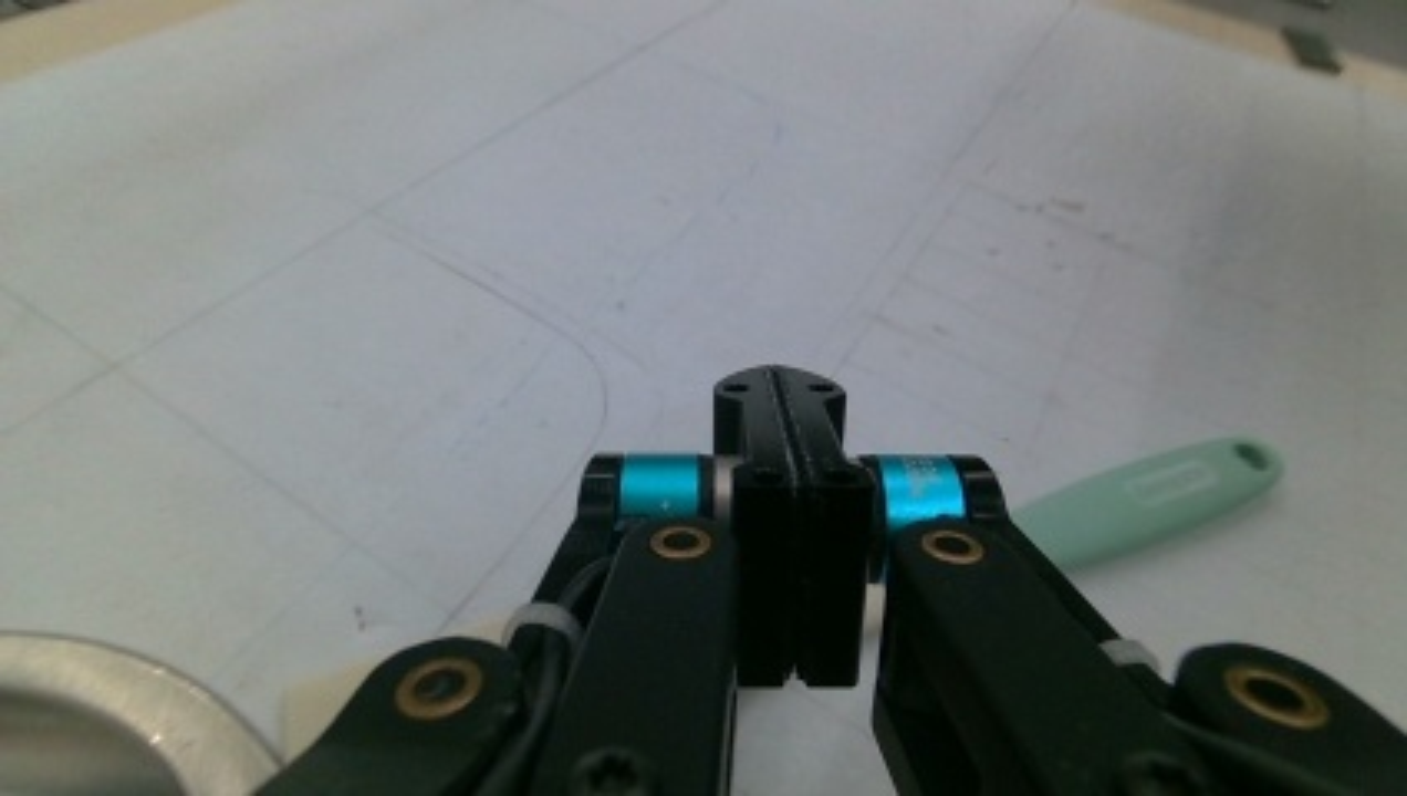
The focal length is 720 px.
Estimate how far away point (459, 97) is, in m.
0.251
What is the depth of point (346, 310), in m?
0.180
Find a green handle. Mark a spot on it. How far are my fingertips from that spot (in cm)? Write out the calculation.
Where the fingertips would meet: at (765, 446), depth ≈ 11.4 cm
Green handle: at (1163, 489), depth ≈ 16.6 cm
Ahead = object depth - fingertip depth = 16.6 - 11.4 = 5.2 cm
Right of the fingertips ≈ 9.7 cm
Down from the fingertips ≈ 1.4 cm
Total distance = √(ahead² + right² + down²) = √(5.2² + 9.7² + 1.4²) = 11.1 cm
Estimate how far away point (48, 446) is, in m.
0.147
